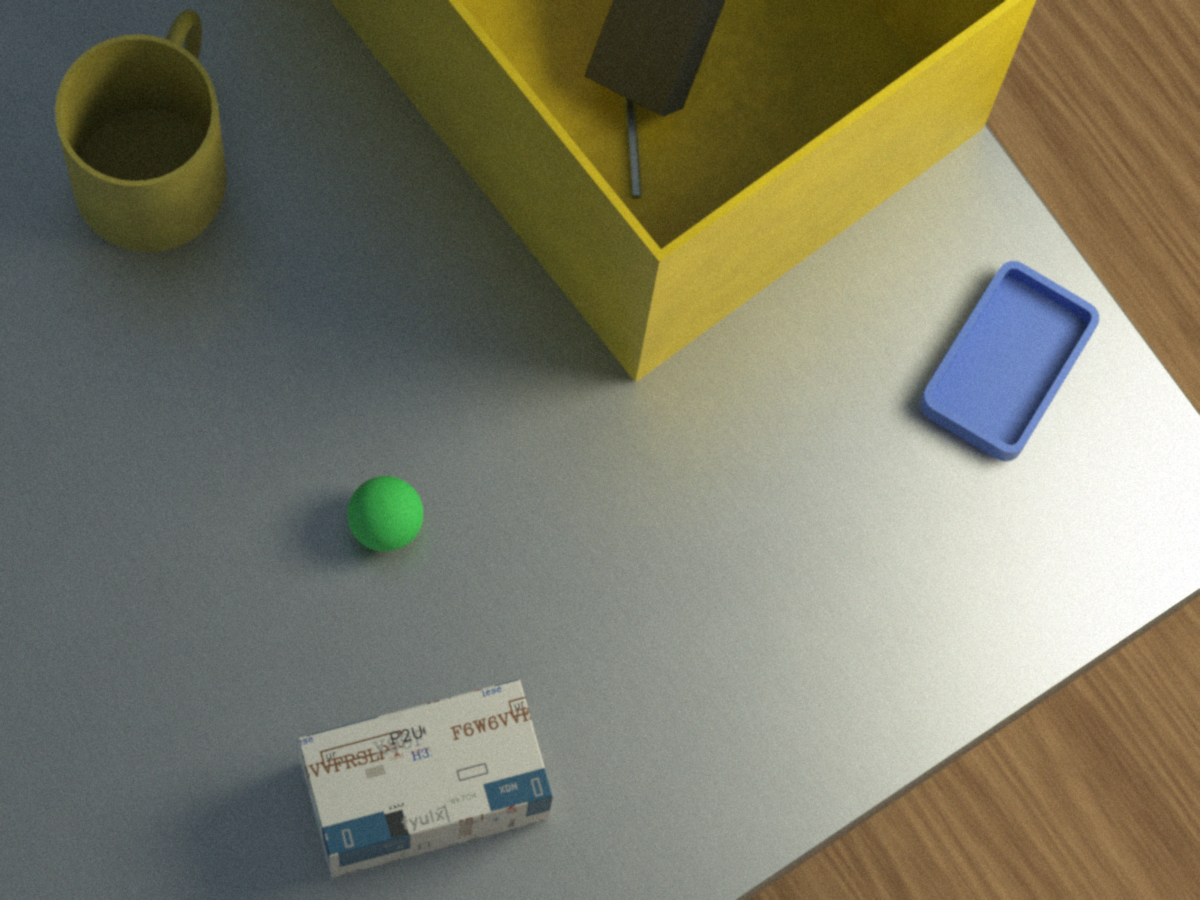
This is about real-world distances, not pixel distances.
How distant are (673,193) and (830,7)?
15.1 centimetres

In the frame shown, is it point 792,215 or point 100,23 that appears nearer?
point 792,215

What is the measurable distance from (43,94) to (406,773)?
47.3 centimetres

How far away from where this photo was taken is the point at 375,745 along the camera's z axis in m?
2.093

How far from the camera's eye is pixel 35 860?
84.17 inches

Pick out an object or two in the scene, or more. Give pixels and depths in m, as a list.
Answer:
- mug [144,135]: 2.251 m
- tray [1009,361]: 2.240 m

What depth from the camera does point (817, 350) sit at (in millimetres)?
2239

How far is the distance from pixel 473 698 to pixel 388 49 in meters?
0.394

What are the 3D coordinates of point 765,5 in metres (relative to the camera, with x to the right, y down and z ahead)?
(0.098, -0.263, 2.292)

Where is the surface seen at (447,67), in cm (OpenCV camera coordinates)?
(-8.5, -21.2, 214.4)

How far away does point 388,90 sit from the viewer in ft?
7.447

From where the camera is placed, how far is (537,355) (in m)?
2.230

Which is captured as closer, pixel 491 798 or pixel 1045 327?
pixel 491 798

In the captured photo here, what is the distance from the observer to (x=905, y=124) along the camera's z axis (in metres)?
2.132

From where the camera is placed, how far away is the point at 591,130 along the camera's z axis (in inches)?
89.21

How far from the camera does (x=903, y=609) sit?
86.62 inches

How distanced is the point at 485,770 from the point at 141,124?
44.6 centimetres
